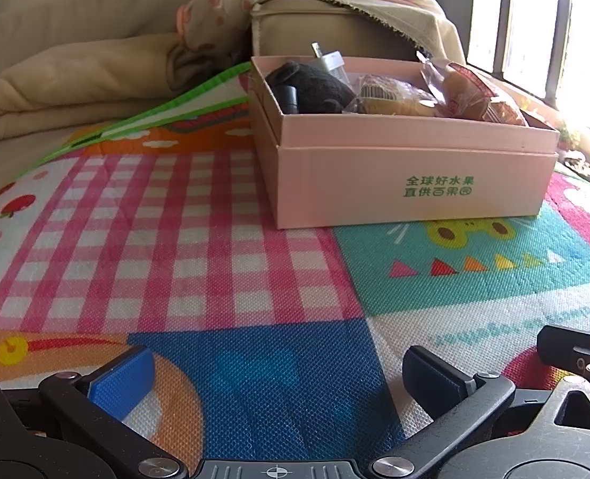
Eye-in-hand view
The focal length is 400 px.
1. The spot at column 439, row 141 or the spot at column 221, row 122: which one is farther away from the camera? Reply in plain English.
The more distant is the spot at column 221, row 122.
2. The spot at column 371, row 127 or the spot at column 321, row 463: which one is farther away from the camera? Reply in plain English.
The more distant is the spot at column 371, row 127.
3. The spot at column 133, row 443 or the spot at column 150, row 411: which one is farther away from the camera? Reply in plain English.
The more distant is the spot at column 150, row 411.
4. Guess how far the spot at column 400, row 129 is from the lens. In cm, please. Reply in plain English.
20.4 centimetres, roughly.
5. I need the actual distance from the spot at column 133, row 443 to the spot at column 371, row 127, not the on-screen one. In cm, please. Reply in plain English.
They're about 18.3 centimetres apart.
